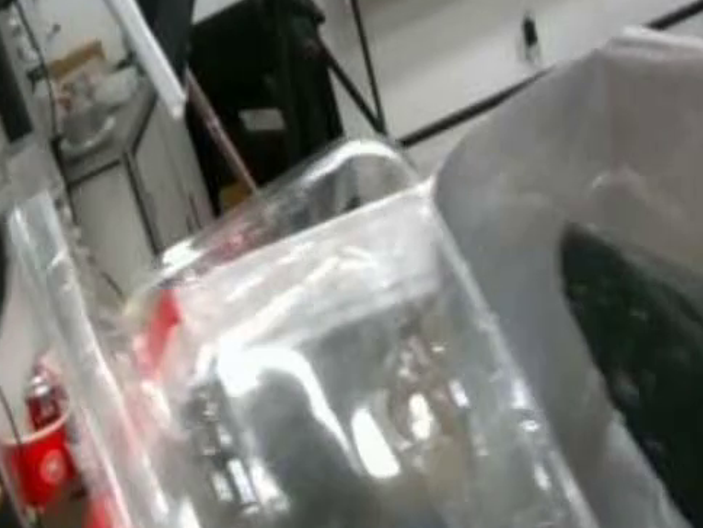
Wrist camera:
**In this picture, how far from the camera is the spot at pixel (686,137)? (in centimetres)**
~28.9 centimetres.

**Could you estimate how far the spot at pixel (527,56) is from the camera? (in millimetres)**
~2747 millimetres.

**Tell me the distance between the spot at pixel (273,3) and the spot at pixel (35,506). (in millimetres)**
~1119 millimetres.

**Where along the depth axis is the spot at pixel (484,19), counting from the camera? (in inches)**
~105.2 inches.

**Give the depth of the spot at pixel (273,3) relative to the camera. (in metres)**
~1.780 metres.

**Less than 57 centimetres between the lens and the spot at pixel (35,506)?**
No.

